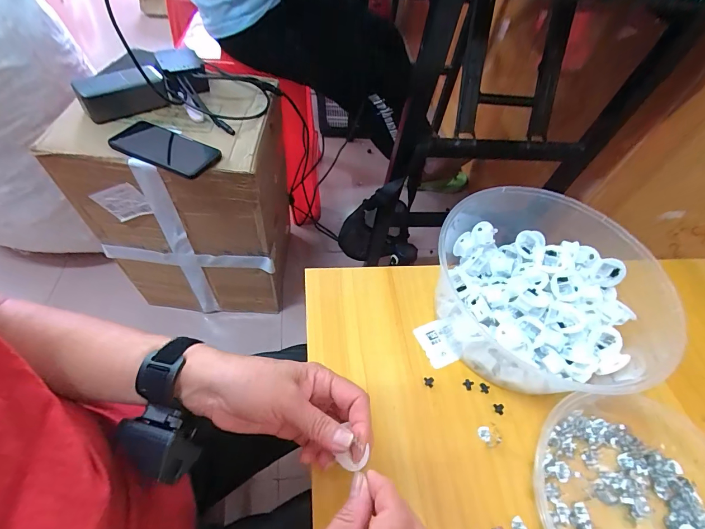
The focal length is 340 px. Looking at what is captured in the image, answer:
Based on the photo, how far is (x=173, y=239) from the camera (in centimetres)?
67.2

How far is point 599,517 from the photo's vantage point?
0.985 feet

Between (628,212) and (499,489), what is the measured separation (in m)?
0.620

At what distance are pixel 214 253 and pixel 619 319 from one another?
67.3cm

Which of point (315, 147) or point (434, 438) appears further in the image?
point (315, 147)

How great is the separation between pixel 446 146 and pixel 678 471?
0.507 meters

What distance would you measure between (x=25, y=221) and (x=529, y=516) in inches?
40.36

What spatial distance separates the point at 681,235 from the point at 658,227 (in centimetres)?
3.8

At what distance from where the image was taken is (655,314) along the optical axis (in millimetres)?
337

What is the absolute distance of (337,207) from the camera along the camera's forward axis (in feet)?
4.313

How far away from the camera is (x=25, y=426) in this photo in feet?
0.737

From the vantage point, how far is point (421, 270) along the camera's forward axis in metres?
0.447

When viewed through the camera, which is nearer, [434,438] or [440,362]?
[434,438]

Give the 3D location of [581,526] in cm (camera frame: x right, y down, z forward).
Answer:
(19.7, 22.6, 29.6)

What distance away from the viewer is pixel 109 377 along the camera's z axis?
0.896 feet

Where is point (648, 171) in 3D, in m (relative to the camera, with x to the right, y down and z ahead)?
(0.538, -0.168, 0.624)

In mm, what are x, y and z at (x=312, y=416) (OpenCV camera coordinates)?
(-29, 110, 249)

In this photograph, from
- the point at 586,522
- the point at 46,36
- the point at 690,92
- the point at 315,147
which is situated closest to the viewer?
the point at 586,522

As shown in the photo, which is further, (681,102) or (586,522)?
(681,102)

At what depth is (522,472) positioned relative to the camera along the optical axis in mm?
316

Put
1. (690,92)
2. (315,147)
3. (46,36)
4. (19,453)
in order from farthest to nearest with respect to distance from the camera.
(315,147) → (46,36) → (690,92) → (19,453)

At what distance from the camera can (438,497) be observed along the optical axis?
0.303 meters

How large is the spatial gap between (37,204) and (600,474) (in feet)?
3.489
